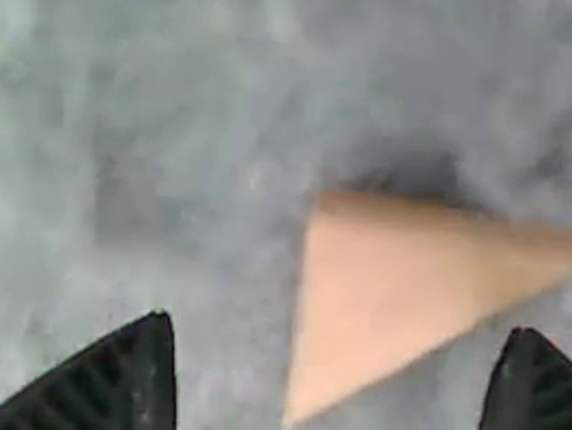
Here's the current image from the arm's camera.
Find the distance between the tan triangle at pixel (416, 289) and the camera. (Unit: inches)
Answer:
5.1
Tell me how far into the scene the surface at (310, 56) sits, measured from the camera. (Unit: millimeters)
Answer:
126
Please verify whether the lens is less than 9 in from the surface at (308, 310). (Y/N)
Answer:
Y
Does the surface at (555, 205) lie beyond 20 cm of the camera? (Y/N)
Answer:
N
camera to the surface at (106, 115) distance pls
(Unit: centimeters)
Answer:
13.3
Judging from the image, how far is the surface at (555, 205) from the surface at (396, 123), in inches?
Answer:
0.9
